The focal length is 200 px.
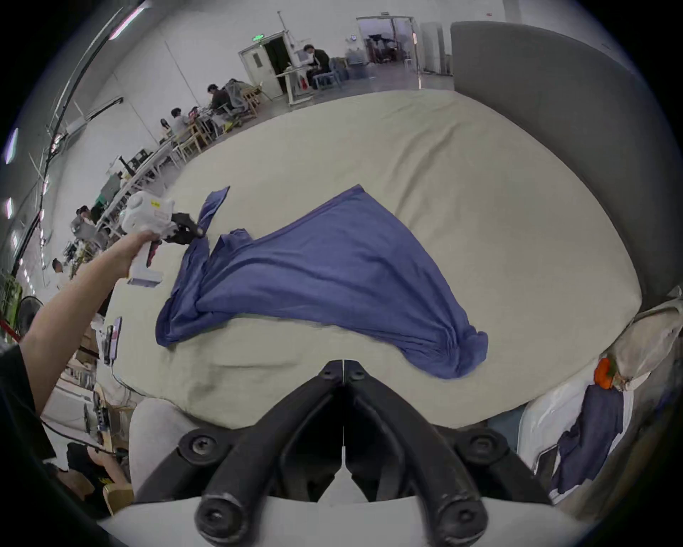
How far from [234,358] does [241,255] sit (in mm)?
195

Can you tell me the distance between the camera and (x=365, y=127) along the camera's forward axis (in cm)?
58.8

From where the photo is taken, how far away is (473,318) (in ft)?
0.777

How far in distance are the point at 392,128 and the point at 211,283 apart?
68.7cm

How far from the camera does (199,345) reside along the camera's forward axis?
0.310m

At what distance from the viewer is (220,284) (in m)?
0.349

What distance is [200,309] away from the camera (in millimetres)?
330

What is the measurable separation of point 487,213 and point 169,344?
0.723 m

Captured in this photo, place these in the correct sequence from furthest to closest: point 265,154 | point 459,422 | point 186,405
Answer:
1. point 265,154
2. point 186,405
3. point 459,422

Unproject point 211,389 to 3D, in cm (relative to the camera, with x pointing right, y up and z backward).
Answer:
(-22.4, -20.0, -26.5)

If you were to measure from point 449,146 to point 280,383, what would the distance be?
66.3 centimetres

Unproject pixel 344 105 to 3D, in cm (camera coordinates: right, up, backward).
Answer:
(1.5, 87.1, -81.4)

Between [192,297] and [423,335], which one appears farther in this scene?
[192,297]

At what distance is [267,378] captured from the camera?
0.855ft

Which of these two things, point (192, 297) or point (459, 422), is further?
point (192, 297)

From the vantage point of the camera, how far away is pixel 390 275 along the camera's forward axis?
0.292m

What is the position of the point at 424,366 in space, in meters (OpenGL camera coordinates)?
(0.105, -0.118, -0.224)

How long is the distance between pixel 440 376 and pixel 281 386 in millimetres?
216

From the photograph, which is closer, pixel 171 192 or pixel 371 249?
pixel 371 249

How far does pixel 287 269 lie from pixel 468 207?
35.5cm

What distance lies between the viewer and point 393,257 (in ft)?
1.000

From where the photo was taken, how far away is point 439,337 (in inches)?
9.27

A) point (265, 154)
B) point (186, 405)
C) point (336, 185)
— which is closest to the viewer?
point (186, 405)
